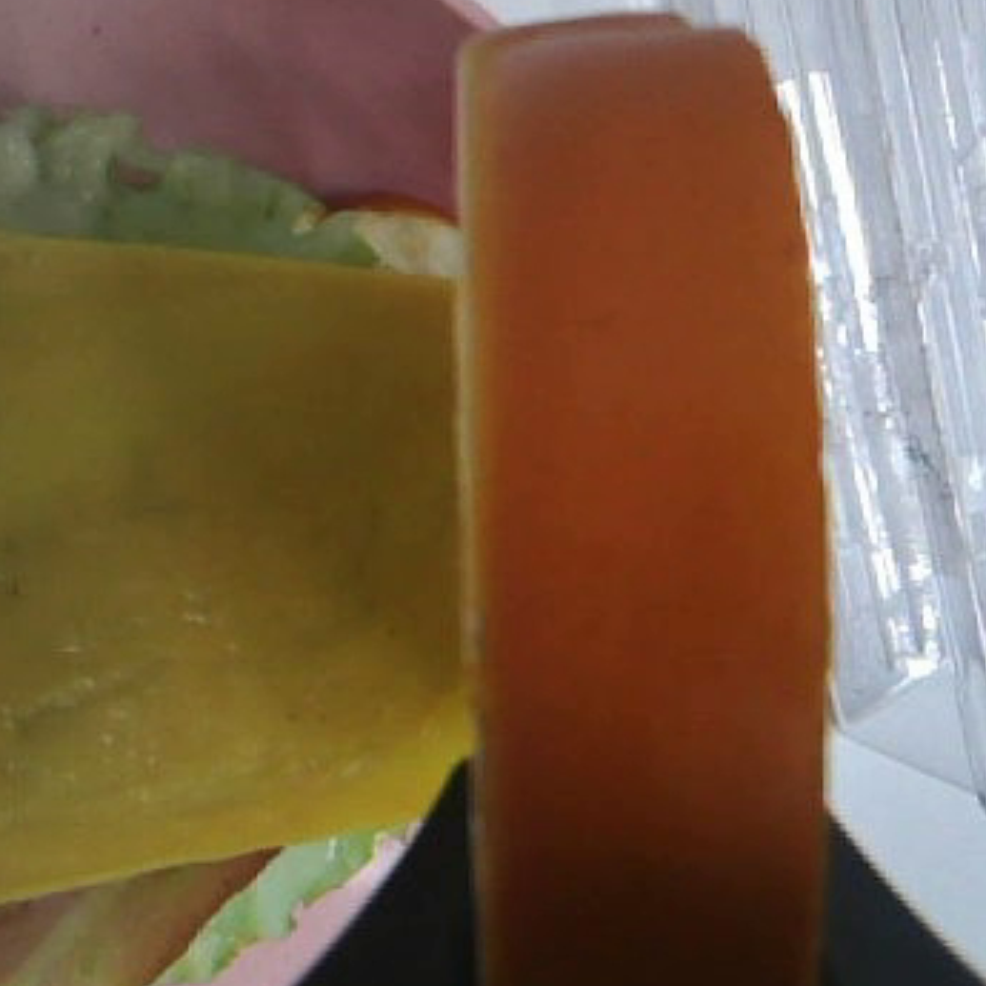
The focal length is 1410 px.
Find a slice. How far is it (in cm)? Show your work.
Pixel: (181, 575)
Edges: (185, 250), (185, 861)
Apparent size = 861 - 250 = 611 px
True size ≈ 7.9 cm
Distance from the camera = focal length × true size / apparent size = 1410 × 7.9 / 611 = 18.2 cm
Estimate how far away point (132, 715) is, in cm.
18.0
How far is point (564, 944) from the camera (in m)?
0.079
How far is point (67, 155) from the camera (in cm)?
18.4
